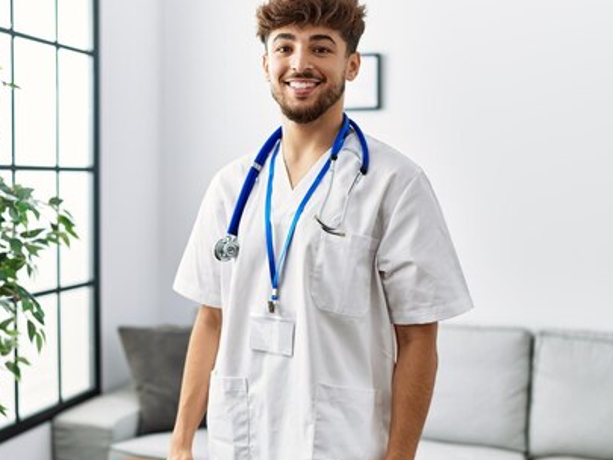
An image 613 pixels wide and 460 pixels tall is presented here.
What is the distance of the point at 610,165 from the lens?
3352 millimetres

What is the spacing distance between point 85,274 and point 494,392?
1610mm

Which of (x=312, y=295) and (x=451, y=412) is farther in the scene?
(x=451, y=412)

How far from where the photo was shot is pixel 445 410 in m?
3.24

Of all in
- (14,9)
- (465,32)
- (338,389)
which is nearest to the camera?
(338,389)

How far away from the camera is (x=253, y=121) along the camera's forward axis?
3790 millimetres

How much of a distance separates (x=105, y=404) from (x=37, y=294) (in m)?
0.53

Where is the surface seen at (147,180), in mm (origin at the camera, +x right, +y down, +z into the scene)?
(-691, -214, 3850)

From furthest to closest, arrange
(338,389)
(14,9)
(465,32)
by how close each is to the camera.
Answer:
1. (465,32)
2. (14,9)
3. (338,389)

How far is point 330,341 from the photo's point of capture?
150 cm

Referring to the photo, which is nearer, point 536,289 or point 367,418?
point 367,418

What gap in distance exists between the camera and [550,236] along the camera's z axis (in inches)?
135

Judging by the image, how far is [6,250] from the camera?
7.80 ft

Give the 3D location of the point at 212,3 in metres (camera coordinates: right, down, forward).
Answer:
(-0.40, -0.97, 3.85)

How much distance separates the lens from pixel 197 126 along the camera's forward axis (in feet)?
12.8

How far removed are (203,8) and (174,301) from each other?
4.23 ft

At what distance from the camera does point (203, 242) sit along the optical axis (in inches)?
66.9

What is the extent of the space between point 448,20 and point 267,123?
84 cm

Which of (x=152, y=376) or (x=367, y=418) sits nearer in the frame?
(x=367, y=418)

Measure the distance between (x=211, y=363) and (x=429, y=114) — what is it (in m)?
2.11

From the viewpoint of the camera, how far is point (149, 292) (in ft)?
12.8

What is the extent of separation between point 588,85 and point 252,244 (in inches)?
86.4

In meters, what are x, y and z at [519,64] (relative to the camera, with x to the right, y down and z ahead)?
(0.81, -0.63, 3.44)
